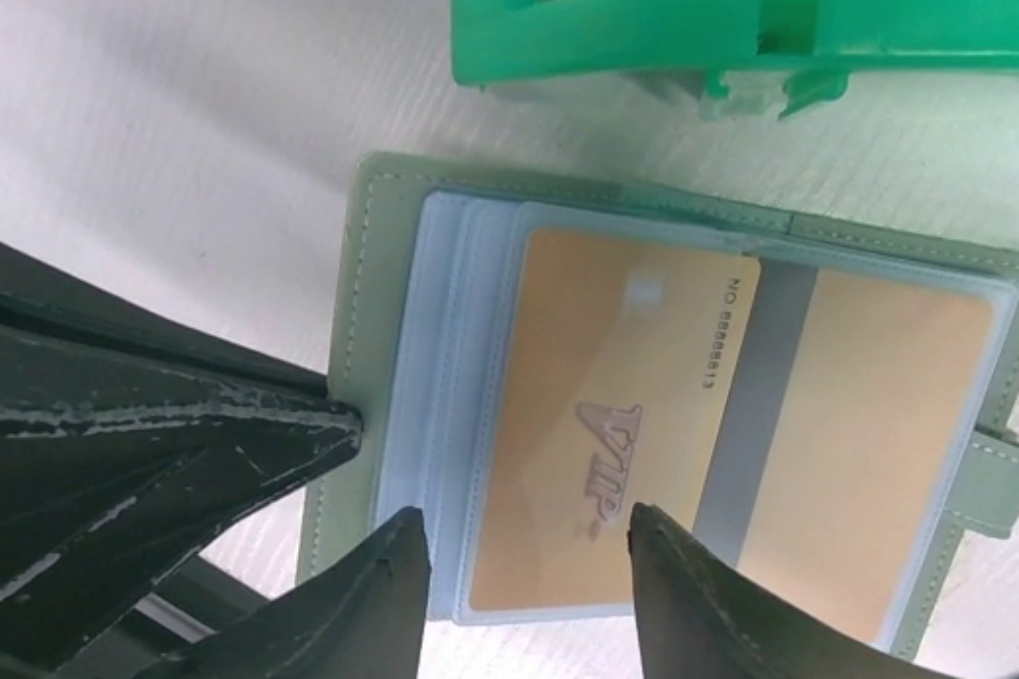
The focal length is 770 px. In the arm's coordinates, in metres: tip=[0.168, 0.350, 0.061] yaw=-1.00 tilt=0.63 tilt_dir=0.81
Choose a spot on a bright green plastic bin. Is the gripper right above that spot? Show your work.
Bright green plastic bin: at (729, 30)
Going straight down, the gripper lands at: (544, 492)
Offset right in the picture ≈ 0.032 m
Offset up in the picture ≈ 0.079 m
Picture right, in the arm's axes = (cos(yaw), sin(yaw)) = (cos(-1.00), sin(-1.00)) = (0.540, -0.841)
Picture up, in the arm's axes = (-sin(yaw), cos(yaw)) = (0.841, 0.540)
Move = offset right × picture right + offset up × picture up = 0.032 × (0.540, -0.841) + 0.079 × (0.841, 0.540) = (0.084, 0.016) m
Target = tip + move = (0.168, 0.350) + (0.084, 0.016) = (0.252, 0.366) m
Distance to move = √(0.084² + 0.016²) = 0.086 m
Lined up (within 0.02 m)? 0.086 ≥ 0.02, so no
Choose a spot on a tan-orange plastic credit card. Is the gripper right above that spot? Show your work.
Tan-orange plastic credit card: at (595, 442)
Going straight down, the gripper lands at: (544, 492)
Offset right in the picture ≈ 0.011 m
Offset up in the picture ≈ 0.010 m
Picture right, in the arm's axes = (cos(yaw), sin(yaw)) = (cos(-1.00), sin(-1.00)) = (0.540, -0.841)
Picture up, in the arm's axes = (-sin(yaw), cos(yaw)) = (0.841, 0.540)
Move = offset right × picture right + offset up × picture up = 0.011 × (0.540, -0.841) + 0.010 × (0.841, 0.540) = (0.014, -0.004) m
Target = tip + move = (0.168, 0.350) + (0.014, -0.004) = (0.182, 0.346) m
Distance to move = √(0.014² + (-0.004)²) = 0.015 m
Lined up (within 0.02 m)? 0.015 < 0.02, so yes
